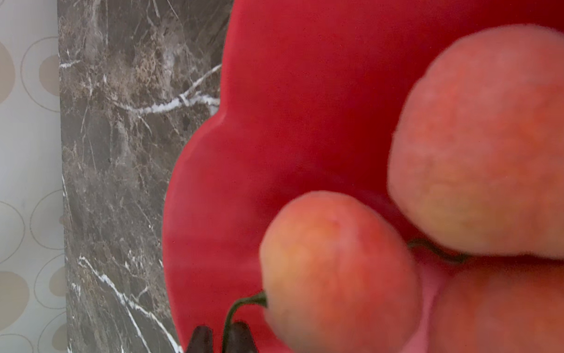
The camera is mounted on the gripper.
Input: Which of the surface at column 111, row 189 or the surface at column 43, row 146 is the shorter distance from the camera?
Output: surface at column 111, row 189
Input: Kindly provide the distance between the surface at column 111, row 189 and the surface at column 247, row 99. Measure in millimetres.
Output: 246
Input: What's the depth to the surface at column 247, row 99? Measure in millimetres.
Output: 86
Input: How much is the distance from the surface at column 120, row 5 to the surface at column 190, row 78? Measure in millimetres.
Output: 117
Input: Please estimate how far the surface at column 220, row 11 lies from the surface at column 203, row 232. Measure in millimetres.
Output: 108
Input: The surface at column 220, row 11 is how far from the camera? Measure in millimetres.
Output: 156
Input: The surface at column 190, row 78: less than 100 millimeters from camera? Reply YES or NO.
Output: NO
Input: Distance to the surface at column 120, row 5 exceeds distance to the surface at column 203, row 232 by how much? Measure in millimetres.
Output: 115
